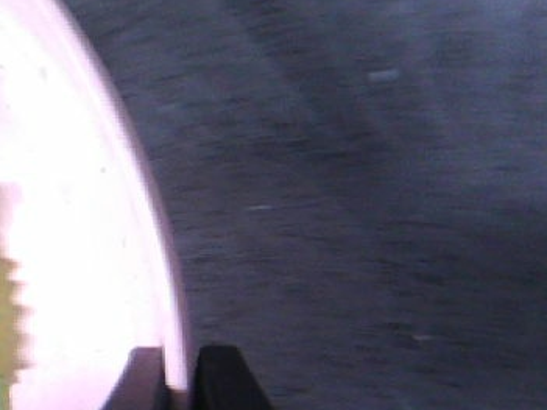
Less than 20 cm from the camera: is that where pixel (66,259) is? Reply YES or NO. YES.
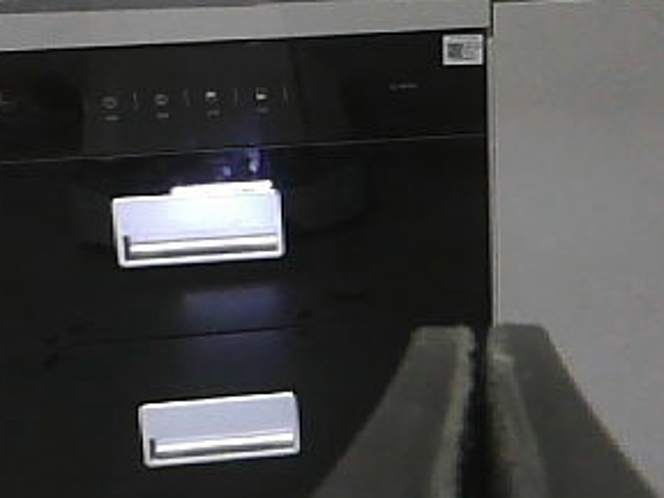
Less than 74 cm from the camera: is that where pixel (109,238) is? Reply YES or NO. NO.
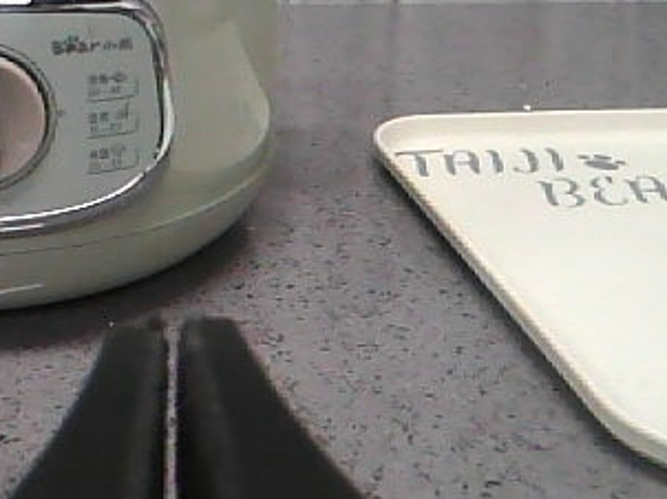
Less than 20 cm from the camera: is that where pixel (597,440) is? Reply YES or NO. NO.
